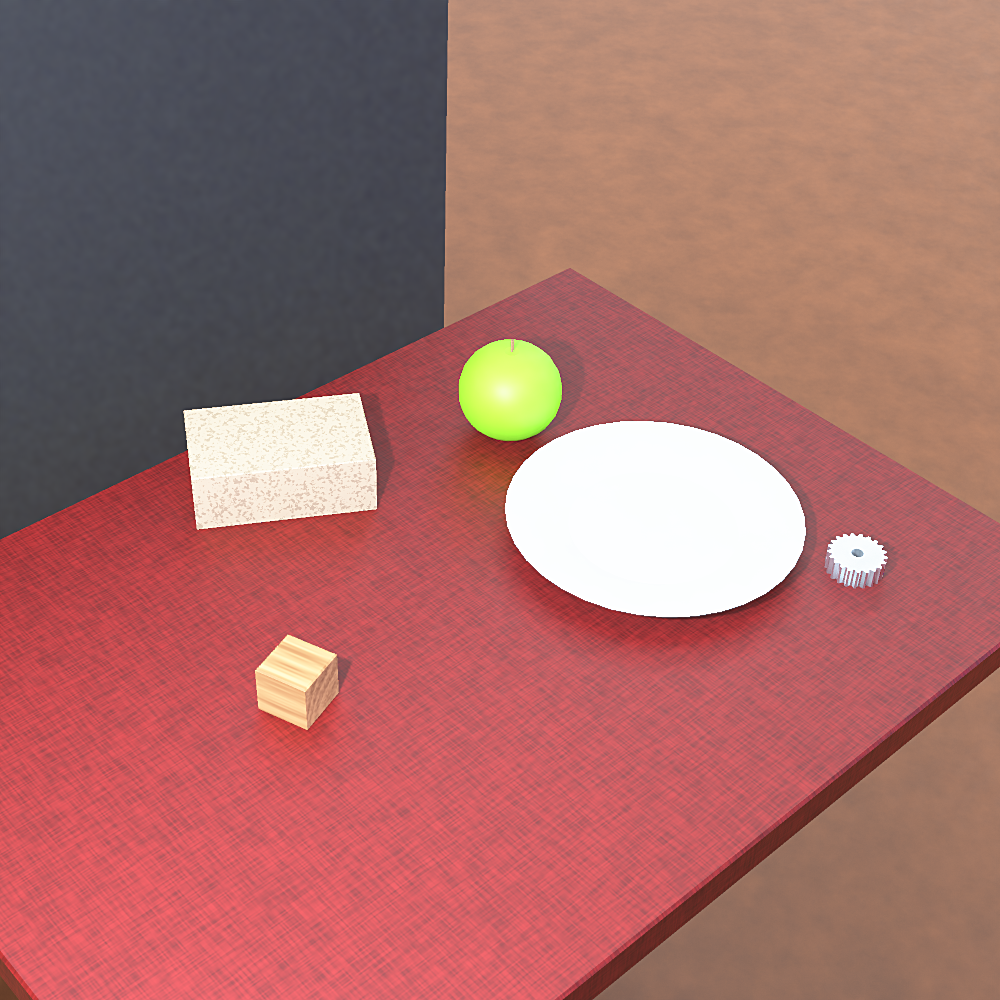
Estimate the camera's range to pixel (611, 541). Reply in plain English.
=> Looks like 1167 mm.
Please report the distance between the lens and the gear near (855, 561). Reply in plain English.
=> That's 1143 mm.
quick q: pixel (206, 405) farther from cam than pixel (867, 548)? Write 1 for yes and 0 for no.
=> 1
